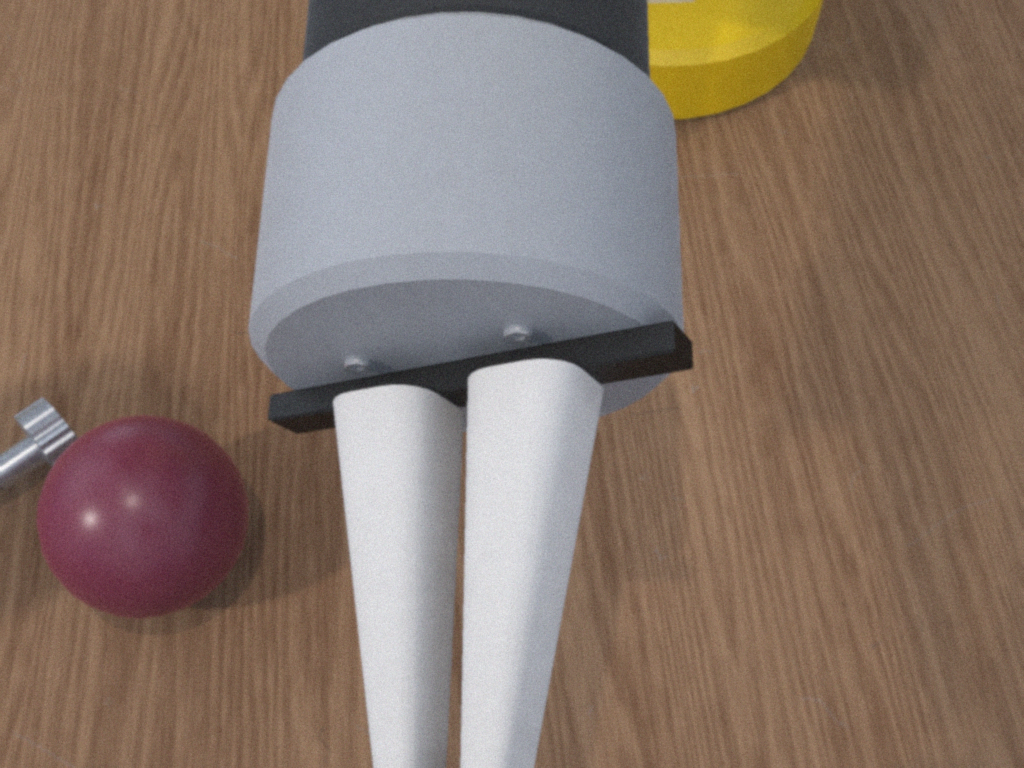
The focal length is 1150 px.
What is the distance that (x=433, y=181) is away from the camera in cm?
18.7

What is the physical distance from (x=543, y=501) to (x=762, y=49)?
0.290m

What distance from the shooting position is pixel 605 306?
7.57 inches

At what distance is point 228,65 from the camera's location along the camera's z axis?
1.516 feet

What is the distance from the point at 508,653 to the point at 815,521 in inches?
7.70

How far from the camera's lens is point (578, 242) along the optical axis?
18.8cm

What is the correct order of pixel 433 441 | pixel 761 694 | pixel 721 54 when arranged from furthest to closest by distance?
pixel 721 54
pixel 761 694
pixel 433 441

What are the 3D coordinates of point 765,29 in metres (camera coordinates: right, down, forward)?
(0.094, -0.132, 0.427)

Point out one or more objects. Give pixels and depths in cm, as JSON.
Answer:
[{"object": "ball", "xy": [142, 516], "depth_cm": 29.6}]

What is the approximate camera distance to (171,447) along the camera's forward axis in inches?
12.11

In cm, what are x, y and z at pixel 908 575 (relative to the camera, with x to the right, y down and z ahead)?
(12.1, 5.8, 34.9)

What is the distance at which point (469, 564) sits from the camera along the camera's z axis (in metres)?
0.195

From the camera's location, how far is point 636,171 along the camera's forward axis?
0.203 m

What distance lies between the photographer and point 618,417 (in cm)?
37.7

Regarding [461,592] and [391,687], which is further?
[461,592]

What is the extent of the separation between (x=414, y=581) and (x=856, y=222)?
28.2 centimetres

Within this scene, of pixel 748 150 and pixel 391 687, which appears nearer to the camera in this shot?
pixel 391 687

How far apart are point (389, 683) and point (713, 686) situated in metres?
0.160
